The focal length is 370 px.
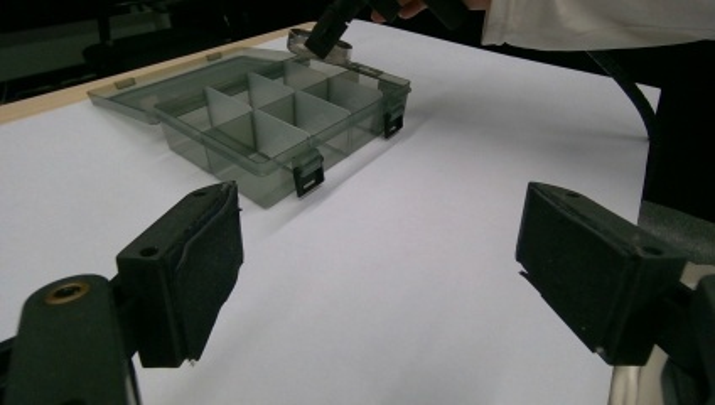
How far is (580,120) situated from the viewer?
42.0cm

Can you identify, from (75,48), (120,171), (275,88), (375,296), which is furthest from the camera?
(75,48)

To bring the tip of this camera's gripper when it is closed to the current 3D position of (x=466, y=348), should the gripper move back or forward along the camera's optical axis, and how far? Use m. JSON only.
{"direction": "forward", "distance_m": 0.080}

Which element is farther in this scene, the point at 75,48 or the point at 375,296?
the point at 75,48

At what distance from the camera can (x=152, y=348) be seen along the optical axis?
72mm

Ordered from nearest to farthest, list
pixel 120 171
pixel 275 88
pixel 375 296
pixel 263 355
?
1. pixel 263 355
2. pixel 375 296
3. pixel 120 171
4. pixel 275 88

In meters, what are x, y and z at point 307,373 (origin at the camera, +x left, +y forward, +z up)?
(0.024, 0.176, -0.082)

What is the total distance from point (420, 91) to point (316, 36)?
167mm

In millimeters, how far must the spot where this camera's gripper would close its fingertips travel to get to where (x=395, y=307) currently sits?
114

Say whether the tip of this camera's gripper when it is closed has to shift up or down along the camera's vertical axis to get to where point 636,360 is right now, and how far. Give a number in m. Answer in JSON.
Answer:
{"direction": "down", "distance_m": 0.031}

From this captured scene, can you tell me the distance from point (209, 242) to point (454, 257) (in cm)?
18.8

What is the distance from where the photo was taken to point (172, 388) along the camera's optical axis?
16.6cm

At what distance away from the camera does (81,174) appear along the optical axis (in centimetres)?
28.3

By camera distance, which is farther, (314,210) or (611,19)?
(611,19)

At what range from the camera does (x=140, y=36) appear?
109.5 cm

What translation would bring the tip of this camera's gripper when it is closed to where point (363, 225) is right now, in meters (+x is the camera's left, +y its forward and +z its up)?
(0.006, 0.148, -0.014)

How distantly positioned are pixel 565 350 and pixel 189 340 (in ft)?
0.643

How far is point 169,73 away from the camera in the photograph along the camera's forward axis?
435 mm

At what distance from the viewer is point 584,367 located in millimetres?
188

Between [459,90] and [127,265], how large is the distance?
459mm

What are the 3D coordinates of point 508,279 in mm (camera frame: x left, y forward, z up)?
(-95, 230, -48)

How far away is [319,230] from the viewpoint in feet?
0.829

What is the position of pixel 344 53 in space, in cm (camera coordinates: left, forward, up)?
(1.3, 36.1, 14.8)

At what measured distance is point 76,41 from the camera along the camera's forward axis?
1.073 meters

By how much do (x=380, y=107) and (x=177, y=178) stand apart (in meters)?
0.180

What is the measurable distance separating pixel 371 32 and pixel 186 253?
2.125ft

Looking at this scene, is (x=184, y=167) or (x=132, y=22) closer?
(x=184, y=167)
